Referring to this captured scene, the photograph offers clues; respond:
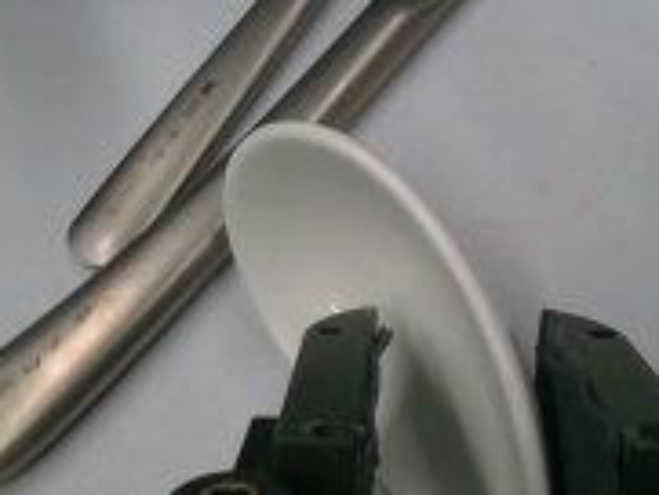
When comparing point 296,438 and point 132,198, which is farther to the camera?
point 132,198

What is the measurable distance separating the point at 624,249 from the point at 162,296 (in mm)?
72

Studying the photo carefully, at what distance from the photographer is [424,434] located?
3.58 inches

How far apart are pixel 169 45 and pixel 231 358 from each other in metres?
0.06

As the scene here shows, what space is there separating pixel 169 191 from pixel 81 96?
30mm

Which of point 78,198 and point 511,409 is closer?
point 511,409

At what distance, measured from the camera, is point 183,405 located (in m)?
0.12

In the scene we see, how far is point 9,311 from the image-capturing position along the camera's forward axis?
13.2 cm

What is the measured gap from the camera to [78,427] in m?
0.12

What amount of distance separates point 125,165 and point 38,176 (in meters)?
0.02

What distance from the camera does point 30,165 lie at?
0.477 ft

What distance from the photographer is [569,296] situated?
119mm

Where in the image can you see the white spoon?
(409,300)

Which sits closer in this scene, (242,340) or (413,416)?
(413,416)

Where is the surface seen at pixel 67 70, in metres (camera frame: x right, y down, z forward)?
(-0.049, -0.033, 0.154)

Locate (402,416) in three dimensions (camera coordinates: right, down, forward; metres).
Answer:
(0.009, 0.021, 0.094)

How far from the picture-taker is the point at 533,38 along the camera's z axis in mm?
142

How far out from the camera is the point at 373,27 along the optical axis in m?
0.14
